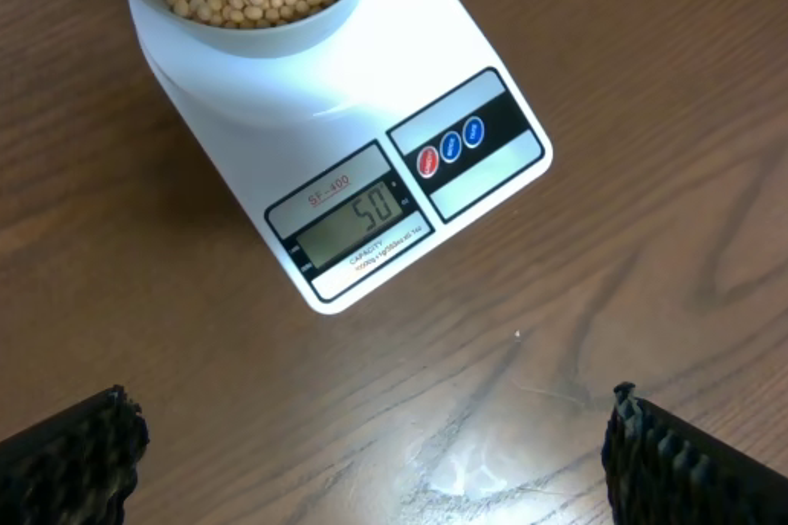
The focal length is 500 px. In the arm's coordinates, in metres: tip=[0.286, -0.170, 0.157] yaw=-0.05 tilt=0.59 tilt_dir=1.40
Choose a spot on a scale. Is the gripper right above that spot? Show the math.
Scale: pixel (371, 136)
Going straight down, the gripper lands at: (351, 356)
Offset right in the image ~ 0.008 m
Offset up in the image ~ 0.110 m
Image right, in the arm's axes = (cos(yaw), sin(yaw)) = (cos(-0.05), sin(-0.05)) = (0.999, -0.050)
Image up, in the arm's axes = (-sin(yaw), cos(yaw)) = (0.050, 0.999)
Move = offset right * image right + offset up * image up = 0.008 * (0.999, -0.050) + 0.110 * (0.050, 0.999) = (0.013, 0.109) m
New position = tip + move = (0.286, -0.170) + (0.013, 0.109) = (0.299, -0.061) m
Distance to move = sqrt(0.013**2 + 0.109**2) = 0.110 m
Lined up (within 0.02 m)? 0.110 >= 0.02, so no
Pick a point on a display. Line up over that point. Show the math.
Display: pixel (371, 209)
Going straight down, the gripper lands at: (351, 356)
Offset right in the image ~ 0.008 m
Offset up in the image ~ 0.074 m
Image right, in the arm's axes = (cos(yaw), sin(yaw)) = (cos(-0.05), sin(-0.05)) = (0.999, -0.050)
Image up, in the arm's axes = (-sin(yaw), cos(yaw)) = (0.050, 0.999)
Move = offset right * image right + offset up * image up = 0.008 * (0.999, -0.050) + 0.074 * (0.050, 0.999) = (0.012, 0.074) m
New position = tip + move = (0.286, -0.170) + (0.012, 0.074) = (0.298, -0.096) m
Distance to move = sqrt(0.012**2 + 0.074**2) = 0.075 m
Lined up before moving (within 0.02 m)? 0.075 >= 0.02, so no
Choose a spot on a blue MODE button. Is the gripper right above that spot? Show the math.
Blue MODE button: pixel (474, 130)
Going straight down, the gripper lands at: (351, 356)
Offset right in the image ~ 0.060 m
Offset up in the image ~ 0.116 m
Image right, in the arm's axes = (cos(yaw), sin(yaw)) = (cos(-0.05), sin(-0.05)) = (0.999, -0.050)
Image up, in the arm's axes = (-sin(yaw), cos(yaw)) = (0.050, 0.999)
Move = offset right * image right + offset up * image up = 0.060 * (0.999, -0.050) + 0.116 * (0.050, 0.999) = (0.066, 0.113) m
New position = tip + move = (0.286, -0.170) + (0.066, 0.113) = (0.352, -0.057) m
Distance to move = sqrt(0.066**2 + 0.113**2) = 0.131 m
Lined up (within 0.02 m)? 0.131 >= 0.02, so no
